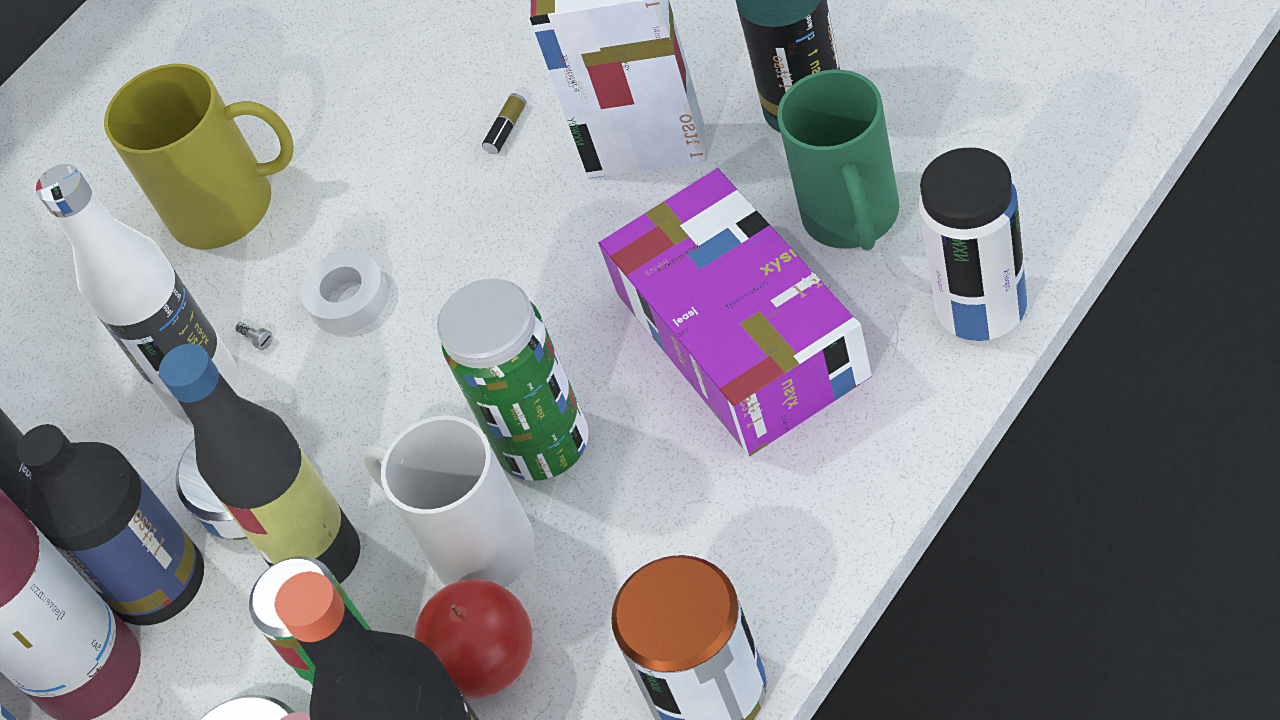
* **camera proximity the surface at (499,355) vs the bolt seen at (256,336):** The surface at (499,355).
* **true distance the bottle seen at (129,283) to the mug seen at (203,165):** 0.17 metres.
* **depth of the bottle seen at (129,283):** 1.33 metres.
* **deeper object, the surface at (87,0) vs the mug seen at (203,165):** The surface at (87,0).
* **distance camera to the surface at (369,236):** 1.51 metres.
